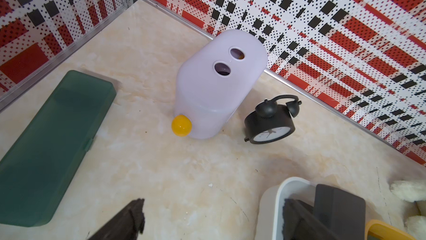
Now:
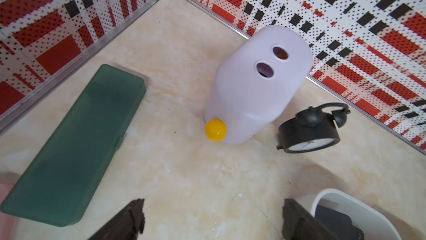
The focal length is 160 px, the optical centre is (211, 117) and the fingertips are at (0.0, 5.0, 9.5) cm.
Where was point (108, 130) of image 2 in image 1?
[77, 133]
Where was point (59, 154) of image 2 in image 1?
[26, 159]
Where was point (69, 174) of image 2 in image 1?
[37, 176]
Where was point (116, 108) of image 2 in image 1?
[85, 111]
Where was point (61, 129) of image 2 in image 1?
[26, 134]
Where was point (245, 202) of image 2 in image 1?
[216, 191]
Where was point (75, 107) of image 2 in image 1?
[41, 112]
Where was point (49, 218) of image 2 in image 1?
[17, 220]
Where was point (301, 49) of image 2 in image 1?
[256, 49]
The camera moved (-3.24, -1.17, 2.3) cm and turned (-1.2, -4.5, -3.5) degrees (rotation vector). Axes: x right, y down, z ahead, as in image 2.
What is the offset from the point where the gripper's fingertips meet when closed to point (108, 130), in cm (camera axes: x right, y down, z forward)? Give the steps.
Same point in image 1: (77, 133)
Lens distortion: small, but non-square pixels can throw off triangulation
Depth ≈ 21.5 cm
Right of the camera ≈ -13.9 cm
Down from the camera ≈ 1.6 cm
From the fingertips = (right, down, depth) − fingertips = (-13.9, 1.6, 21.5) − (0.0, 5.0, 9.5) = (-13.9, -3.4, 12.0) cm
Would the fingertips close on that exact spot? no
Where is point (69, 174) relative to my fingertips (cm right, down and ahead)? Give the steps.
Same point in image 1: (37, 176)
Lens distortion: small
Corrected for the turn = (37, 176) rotated by (1.2, 4.5, 3.5) degrees = (60, 158)
Parallax in y = 158 − 174 = -16 px
Pixels from centre = 158 − 117 = 41 px
Depth = (focal length × move down − pixels from centre × move ahead) ÷ parallax = (160 × (-1.17) − 41 × 2.3) ÷ (-16) = (-187.2 − 94.3) ÷ (-16) = -281.5 ÷ (-16) = 17.6 cm
Right of the camera ≈ -15.8 cm
Down from the camera ≈ 5.8 cm
From the fingertips = (right, down, depth) − fingertips = (-15.8, 5.8, 17.6) − (0.0, 5.0, 9.5) = (-15.8, 0.8, 8.1) cm
Would the fingertips close on that exact spot? no
